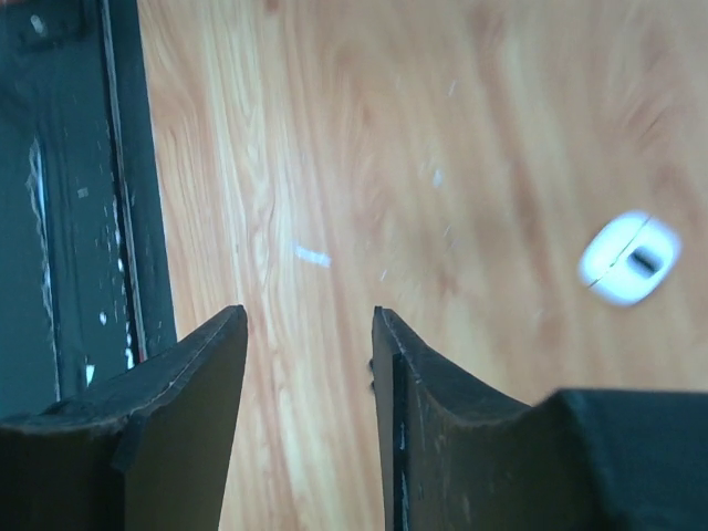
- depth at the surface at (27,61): 39.2 cm
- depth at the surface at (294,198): 35.5 cm
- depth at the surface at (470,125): 34.9 cm
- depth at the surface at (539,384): 32.1 cm
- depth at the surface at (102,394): 7.9 cm
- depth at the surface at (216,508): 11.2 cm
